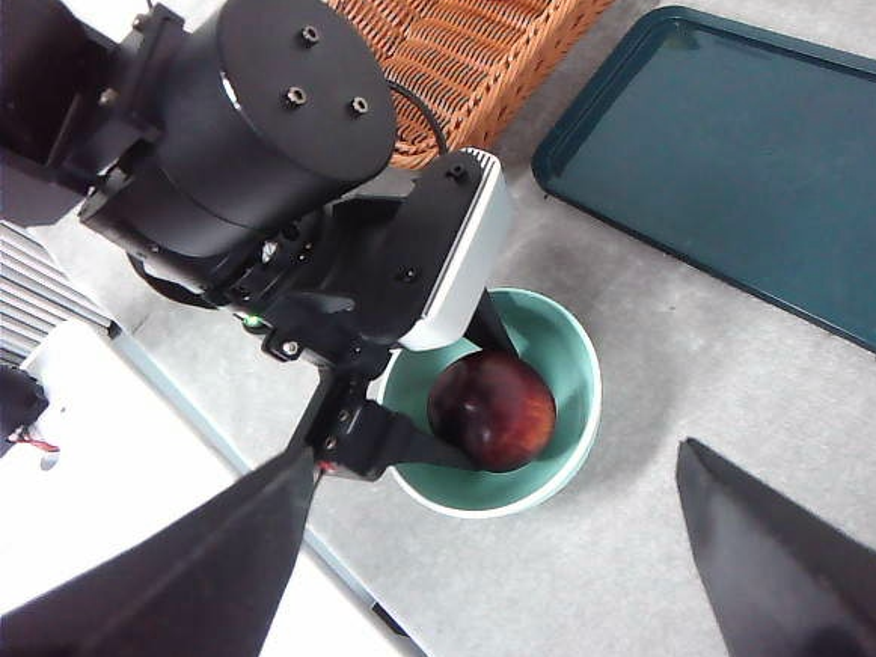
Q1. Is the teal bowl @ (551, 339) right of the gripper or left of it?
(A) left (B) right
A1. (B) right

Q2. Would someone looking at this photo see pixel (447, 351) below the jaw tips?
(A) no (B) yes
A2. (A) no

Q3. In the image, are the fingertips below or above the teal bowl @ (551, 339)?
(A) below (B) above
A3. (A) below

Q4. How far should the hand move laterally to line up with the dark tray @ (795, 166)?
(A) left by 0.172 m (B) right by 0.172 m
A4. (B) right by 0.172 m

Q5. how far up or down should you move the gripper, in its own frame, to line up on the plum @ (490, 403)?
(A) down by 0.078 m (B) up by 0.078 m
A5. (A) down by 0.078 m

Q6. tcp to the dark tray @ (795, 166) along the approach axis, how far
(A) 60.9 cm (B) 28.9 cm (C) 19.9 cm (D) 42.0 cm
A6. (B) 28.9 cm

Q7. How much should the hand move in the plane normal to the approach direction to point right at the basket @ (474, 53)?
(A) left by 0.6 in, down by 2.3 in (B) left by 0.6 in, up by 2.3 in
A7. (B) left by 0.6 in, up by 2.3 in

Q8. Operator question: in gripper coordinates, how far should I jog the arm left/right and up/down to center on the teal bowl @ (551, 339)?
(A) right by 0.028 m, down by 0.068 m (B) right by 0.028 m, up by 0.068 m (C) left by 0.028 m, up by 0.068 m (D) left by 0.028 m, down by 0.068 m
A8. (A) right by 0.028 m, down by 0.068 m

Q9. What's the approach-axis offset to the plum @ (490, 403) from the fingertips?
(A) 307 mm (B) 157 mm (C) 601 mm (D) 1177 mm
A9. (B) 157 mm

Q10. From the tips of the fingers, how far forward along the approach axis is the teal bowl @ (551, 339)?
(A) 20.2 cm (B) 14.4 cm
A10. (A) 20.2 cm

